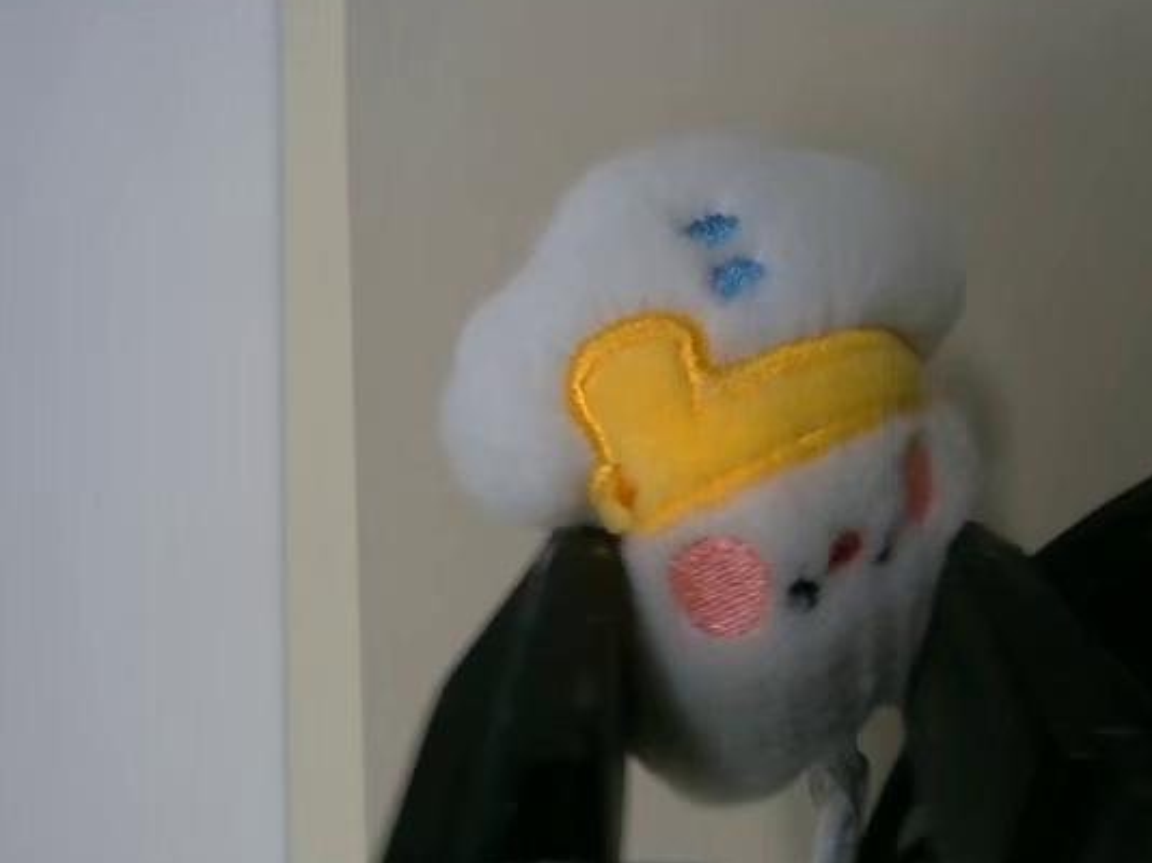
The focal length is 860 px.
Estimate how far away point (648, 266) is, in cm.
8.0
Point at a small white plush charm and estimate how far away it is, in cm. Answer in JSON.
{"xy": [725, 460], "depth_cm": 7.3}
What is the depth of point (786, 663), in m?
0.076
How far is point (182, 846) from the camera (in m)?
0.401
